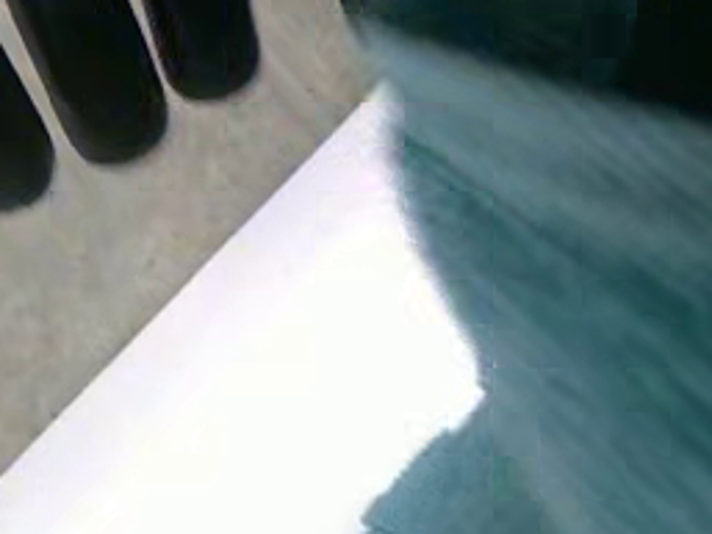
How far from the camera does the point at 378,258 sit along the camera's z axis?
0.472 meters

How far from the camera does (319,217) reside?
556mm

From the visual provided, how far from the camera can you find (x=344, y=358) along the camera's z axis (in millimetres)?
428

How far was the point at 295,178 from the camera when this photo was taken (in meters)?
0.633

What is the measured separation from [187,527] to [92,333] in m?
0.222

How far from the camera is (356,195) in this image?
54.6cm

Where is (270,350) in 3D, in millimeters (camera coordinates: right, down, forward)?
(-38, 37, 481)

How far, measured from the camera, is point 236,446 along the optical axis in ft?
1.427

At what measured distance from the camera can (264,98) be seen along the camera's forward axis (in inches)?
25.02

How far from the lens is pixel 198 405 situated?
48.8 centimetres

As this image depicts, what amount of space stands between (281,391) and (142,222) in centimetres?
20.8

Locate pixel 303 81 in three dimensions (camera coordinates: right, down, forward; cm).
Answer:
(-3.1, -11.0, 64.1)

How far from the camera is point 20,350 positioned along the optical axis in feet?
1.964

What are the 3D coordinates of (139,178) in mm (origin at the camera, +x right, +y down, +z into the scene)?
(-123, -50, 612)
